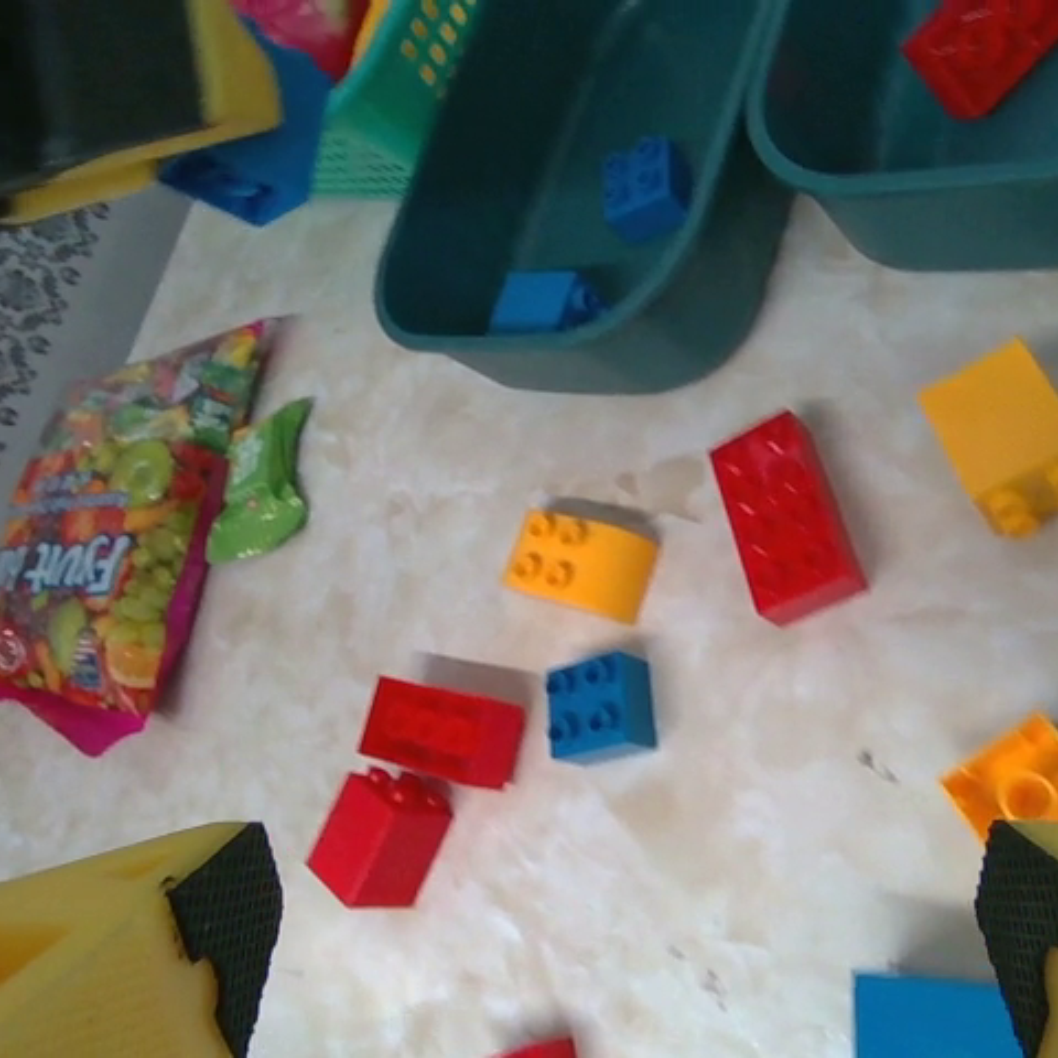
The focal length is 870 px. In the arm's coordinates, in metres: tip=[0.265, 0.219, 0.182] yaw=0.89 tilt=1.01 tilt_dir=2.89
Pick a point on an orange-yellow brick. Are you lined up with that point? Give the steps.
Orange-yellow brick: pixel (1030, 776)
Going straight down, the gripper lands at: (1000, 901)
Gap right in the image ≈ 0.017 m
Gap up in the image ≈ 0.027 m
Image right, in the arm's axes = (cos(yaw), sin(yaw)) = (cos(0.89), sin(0.89)) = (0.629, 0.777)
Image up, in the arm's axes = (-sin(yaw), cos(yaw)) = (-0.777, 0.629)
Move = gap right · image right + gap up · image up = 0.017 · (0.629, 0.777) + 0.027 · (-0.777, 0.629) = (-0.010, 0.030) m
Goal = tip + move = (0.265, 0.219) + (-0.010, 0.030) = (0.255, 0.249) m
Length of the move = √((-0.010)² + 0.030²) = 0.032 m
Lined up (within 0.02 m)? 0.032 ≥ 0.02, so no
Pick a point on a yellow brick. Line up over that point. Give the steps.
Yellow brick: pixel (1015, 446)
Going straight down, the gripper lands at: (1000, 901)
Gap right in the image ≈ 0.031 m
Gap up in the image ≈ 0.110 m
Image right, in the arm's axes = (cos(yaw), sin(yaw)) = (cos(0.89), sin(0.89)) = (0.629, 0.777)
Image up, in the arm's axes = (-sin(yaw), cos(yaw)) = (-0.777, 0.629)
Move = gap right · image right + gap up · image up = 0.031 · (0.629, 0.777) + 0.110 · (-0.777, 0.629) = (-0.066, 0.093) m
Goal = tip + move = (0.265, 0.219) + (-0.066, 0.093) = (0.199, 0.312) m
Length of the move = √((-0.066)² + 0.093²) = 0.114 m
Lined up before the move (within 0.02 m)? 0.114 ≥ 0.02, so no
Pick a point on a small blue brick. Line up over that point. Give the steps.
Small blue brick: pixel (598, 695)
Going straight down, the gripper lands at: (1000, 901)
Gap right in the image ≈ -0.112 m
Gap up in the image ≈ 0.066 m
Image right, in the arm's axes = (cos(yaw), sin(yaw)) = (cos(0.89), sin(0.89)) = (0.629, 0.777)
Image up, in the arm's axes = (-sin(yaw), cos(yaw)) = (-0.777, 0.629)
Move = gap right · image right + gap up · image up = -0.112 · (0.629, 0.777) + 0.066 · (-0.777, 0.629) = (-0.122, -0.046) m
Goal = tip + move = (0.265, 0.219) + (-0.122, -0.046) = (0.143, 0.173) m
Length of the move = √((-0.122)² + (-0.046)²) = 0.130 m
Lined up before the move (within 0.02 m)? 0.130 ≥ 0.02, so no
